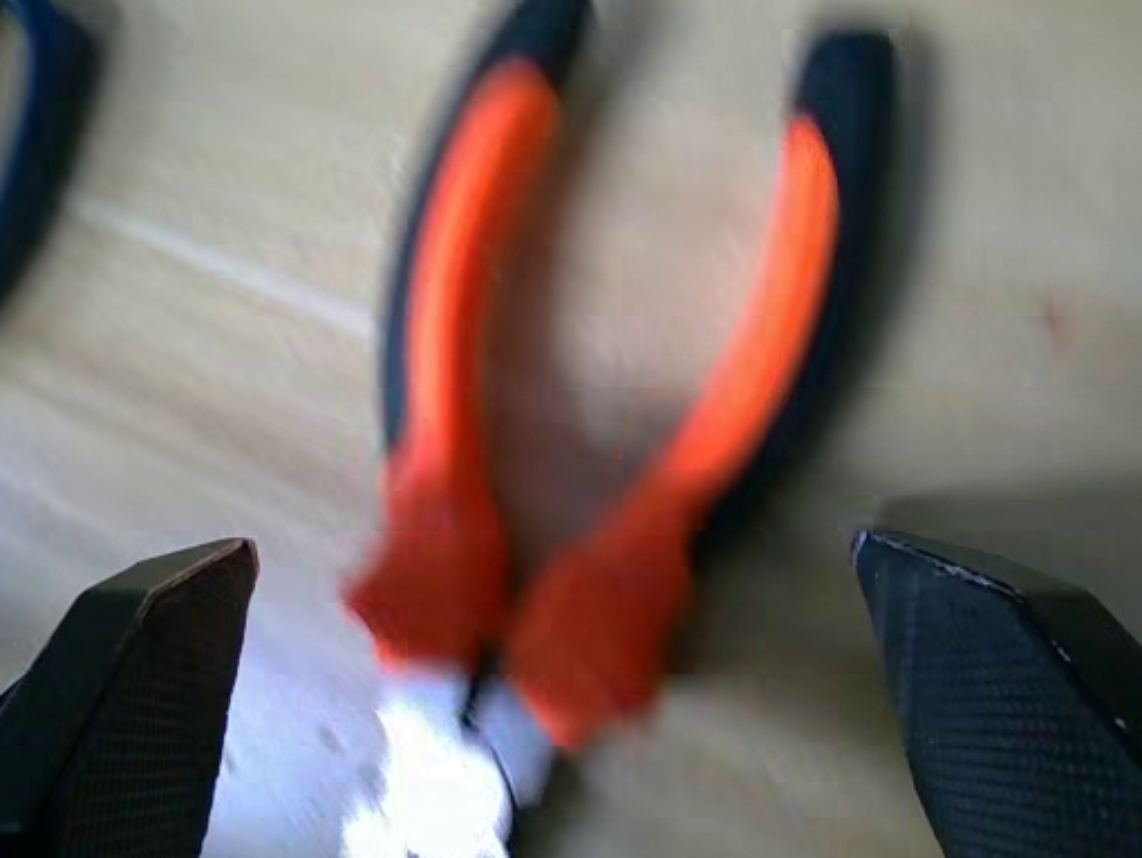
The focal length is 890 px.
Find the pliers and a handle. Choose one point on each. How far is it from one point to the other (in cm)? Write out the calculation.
Pliers: at (507, 684), depth ≈ 11.5 cm
Handle: at (431, 601), depth ≈ 11.2 cm
Offset across the image ≈ 1.5 cm
Depth offset = 11.5 - 11.2 = 0.3 cm
Total distance = sqrt(offset across the image^2 + depth offset^2) = sqrt(1.5^2 + 0.3^2) = 1.5 cm
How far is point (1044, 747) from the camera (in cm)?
6.9
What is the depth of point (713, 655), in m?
0.112
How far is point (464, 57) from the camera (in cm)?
12.7
